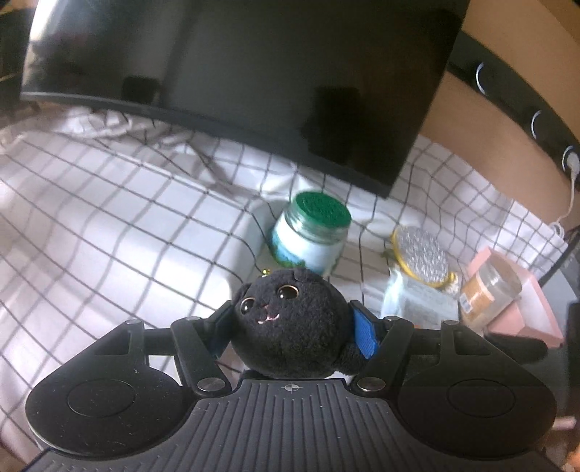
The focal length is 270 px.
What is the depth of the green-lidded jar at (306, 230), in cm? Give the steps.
Actual size ≈ 7.6 cm
Edges: (277, 220), (344, 243)
Size in the image = sqrt((344 - 277)^2 + (243 - 220)^2) = 71 px
Distance from the camera = focal length * actual size / size in the image = 270 * 7.6 / 71 = 28.9 cm
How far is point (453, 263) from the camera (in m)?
0.453
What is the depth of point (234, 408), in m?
0.050
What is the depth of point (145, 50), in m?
0.267
